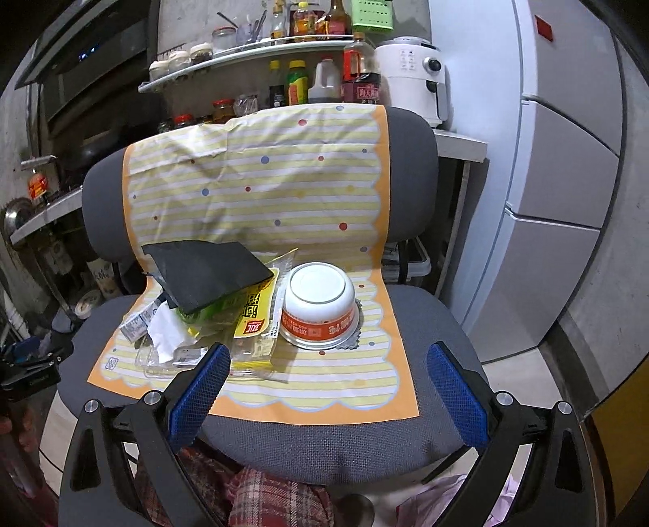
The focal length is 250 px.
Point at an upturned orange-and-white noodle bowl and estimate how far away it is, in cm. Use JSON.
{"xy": [319, 308], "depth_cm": 35.0}
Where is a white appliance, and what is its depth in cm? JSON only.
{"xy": [414, 77], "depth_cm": 50.5}
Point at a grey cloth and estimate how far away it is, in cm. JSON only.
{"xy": [349, 343], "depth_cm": 38.6}
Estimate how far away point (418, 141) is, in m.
0.402
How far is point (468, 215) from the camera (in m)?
0.630
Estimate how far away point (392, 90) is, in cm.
55.6
